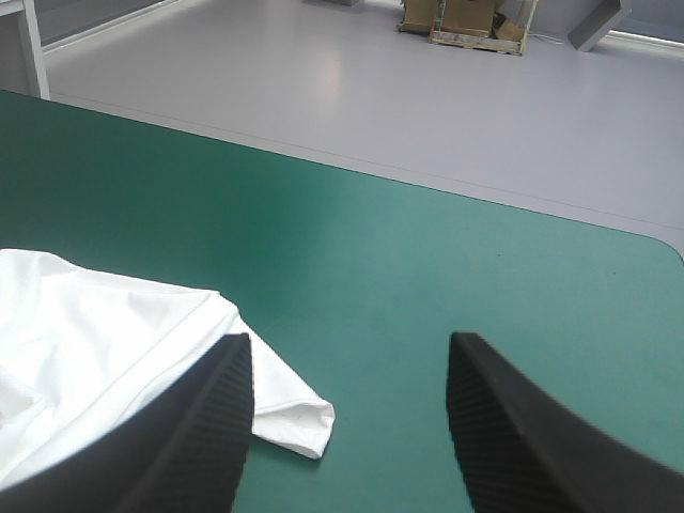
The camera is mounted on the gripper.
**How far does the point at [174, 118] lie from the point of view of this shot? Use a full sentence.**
The depth of the point at [174, 118] is 2.76 metres.

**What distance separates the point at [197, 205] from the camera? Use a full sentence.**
The distance between the lens and the point at [197, 205] is 0.61 metres.

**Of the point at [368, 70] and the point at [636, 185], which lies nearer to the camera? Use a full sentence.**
When the point at [368, 70] and the point at [636, 185] are compared by distance to the camera, the closer is the point at [636, 185].

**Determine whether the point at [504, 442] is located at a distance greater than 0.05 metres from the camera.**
Yes

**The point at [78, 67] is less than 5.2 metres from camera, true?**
Yes

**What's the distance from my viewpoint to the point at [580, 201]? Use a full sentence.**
The z-distance from the camera to the point at [580, 201] is 2.54 metres.

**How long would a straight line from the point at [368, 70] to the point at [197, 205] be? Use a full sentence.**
The point at [368, 70] and the point at [197, 205] sit about 3.43 metres from each other.

